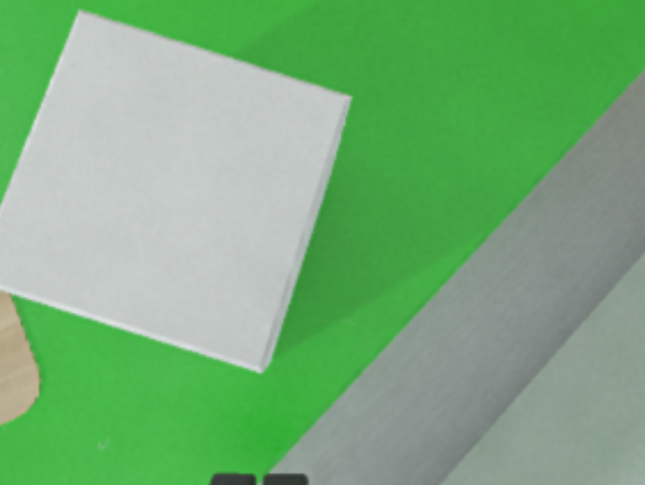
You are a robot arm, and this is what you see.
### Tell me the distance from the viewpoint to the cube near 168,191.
12.3 cm

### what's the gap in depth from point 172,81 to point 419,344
74.3 cm

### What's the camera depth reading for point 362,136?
19.0 cm

